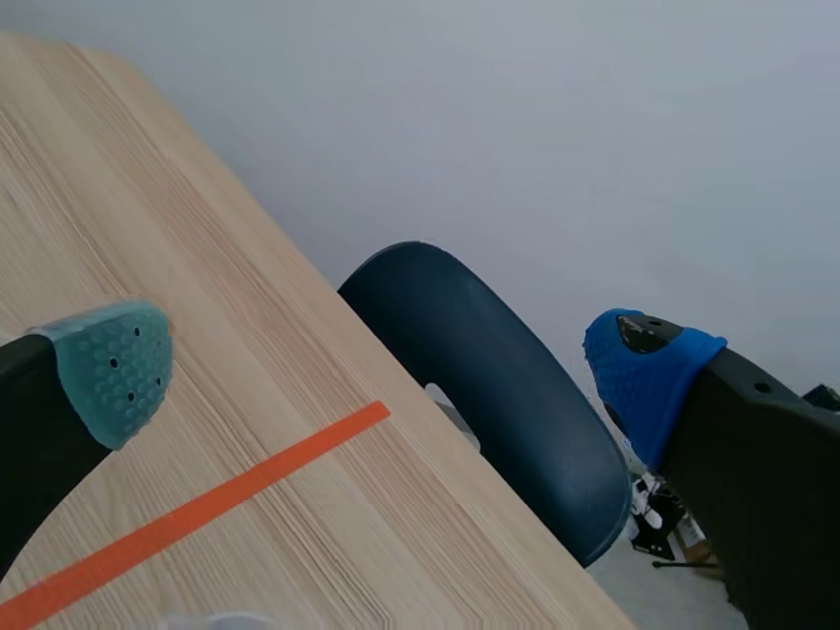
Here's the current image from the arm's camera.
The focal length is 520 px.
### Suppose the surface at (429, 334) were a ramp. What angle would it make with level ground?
57°.

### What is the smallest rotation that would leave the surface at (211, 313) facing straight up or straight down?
0°.

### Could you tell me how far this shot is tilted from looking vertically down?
57°.

